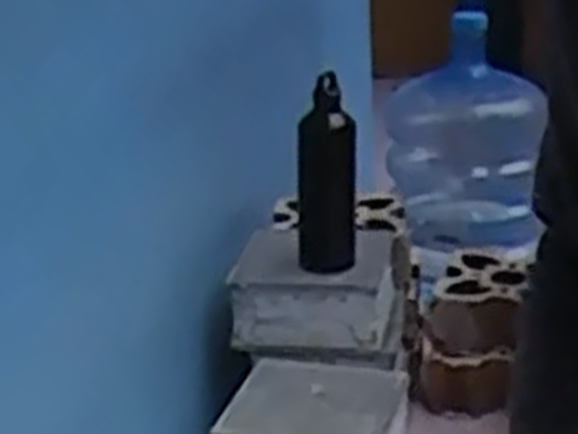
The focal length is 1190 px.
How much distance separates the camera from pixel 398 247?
5.527 feet

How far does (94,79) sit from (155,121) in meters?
0.197

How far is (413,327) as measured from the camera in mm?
1812

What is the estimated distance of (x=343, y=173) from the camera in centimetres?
151.3

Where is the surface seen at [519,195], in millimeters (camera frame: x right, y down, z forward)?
(396, -37, 2059)

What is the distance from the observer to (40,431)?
120.3 cm

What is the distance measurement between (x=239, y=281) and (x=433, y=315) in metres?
0.378

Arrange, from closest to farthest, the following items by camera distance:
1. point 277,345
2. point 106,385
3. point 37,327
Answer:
point 37,327, point 106,385, point 277,345

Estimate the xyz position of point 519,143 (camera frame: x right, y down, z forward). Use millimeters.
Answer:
(396, -126, 2058)

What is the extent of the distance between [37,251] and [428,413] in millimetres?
686

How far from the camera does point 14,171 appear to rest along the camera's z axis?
1254 mm

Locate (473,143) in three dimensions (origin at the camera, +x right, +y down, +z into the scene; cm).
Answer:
(32.0, -12.7, 207.9)

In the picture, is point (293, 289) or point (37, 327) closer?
point (37, 327)

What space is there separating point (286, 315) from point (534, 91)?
739 millimetres

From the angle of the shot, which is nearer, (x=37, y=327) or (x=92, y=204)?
(x=37, y=327)

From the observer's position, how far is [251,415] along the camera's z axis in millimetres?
1375

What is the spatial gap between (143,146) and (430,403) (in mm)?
555

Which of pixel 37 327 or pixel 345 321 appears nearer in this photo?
pixel 37 327

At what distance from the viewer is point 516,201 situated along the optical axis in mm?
2055

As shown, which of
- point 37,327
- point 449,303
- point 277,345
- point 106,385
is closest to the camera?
point 37,327

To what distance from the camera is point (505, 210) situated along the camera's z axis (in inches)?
80.48

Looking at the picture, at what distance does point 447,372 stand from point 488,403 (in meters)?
0.079

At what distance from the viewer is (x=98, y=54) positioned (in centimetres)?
152.7
